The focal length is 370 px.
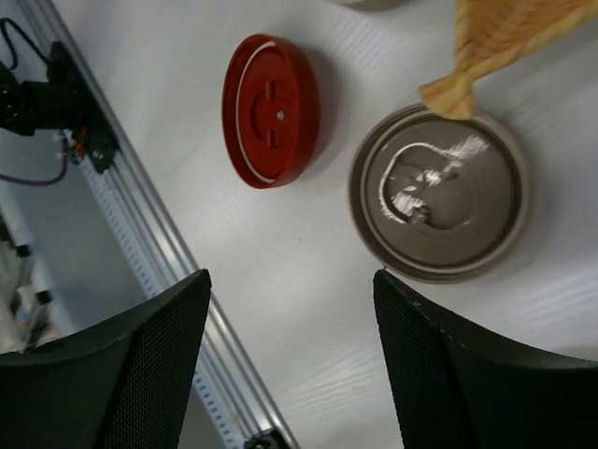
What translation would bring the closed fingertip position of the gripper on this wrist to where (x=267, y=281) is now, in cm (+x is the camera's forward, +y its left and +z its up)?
(21.9, 2.8, -3.3)

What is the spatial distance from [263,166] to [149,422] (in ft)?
0.801

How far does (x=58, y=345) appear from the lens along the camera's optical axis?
3.01 inches

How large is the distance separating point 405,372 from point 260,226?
0.853 ft

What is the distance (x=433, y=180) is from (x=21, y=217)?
2.929ft

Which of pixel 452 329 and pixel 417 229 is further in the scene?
pixel 417 229

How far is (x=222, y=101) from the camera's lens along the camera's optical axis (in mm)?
326

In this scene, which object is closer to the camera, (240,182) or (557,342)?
(557,342)

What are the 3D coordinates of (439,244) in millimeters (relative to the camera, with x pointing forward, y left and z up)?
(242, -93, -11)

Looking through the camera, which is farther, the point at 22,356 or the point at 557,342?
the point at 557,342

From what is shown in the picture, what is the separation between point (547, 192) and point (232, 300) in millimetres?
315

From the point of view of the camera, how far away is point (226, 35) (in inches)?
13.12

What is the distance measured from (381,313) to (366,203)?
0.138 m

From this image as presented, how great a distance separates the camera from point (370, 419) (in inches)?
12.77

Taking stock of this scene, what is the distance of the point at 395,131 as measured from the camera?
24.5cm

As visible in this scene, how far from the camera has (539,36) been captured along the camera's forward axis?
160 mm

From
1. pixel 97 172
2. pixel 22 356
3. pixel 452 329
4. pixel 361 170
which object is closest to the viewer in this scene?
pixel 22 356

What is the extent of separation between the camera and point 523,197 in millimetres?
206

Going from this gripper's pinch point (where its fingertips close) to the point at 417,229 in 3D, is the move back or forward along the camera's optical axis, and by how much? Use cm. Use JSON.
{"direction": "forward", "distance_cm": 10.1}

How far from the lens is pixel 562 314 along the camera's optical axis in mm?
215

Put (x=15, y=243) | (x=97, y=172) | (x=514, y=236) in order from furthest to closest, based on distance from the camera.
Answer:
(x=15, y=243) → (x=97, y=172) → (x=514, y=236)

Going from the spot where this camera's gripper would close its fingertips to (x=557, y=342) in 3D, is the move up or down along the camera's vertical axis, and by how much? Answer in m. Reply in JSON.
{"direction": "down", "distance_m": 0.050}

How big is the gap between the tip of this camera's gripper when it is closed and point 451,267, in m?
0.138

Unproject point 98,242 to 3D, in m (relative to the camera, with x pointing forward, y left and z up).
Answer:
(0.591, 0.326, -0.025)

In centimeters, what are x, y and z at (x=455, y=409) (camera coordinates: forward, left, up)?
(7.8, -3.4, -3.9)

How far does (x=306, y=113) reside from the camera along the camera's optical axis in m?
0.250

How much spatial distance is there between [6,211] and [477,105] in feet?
3.376
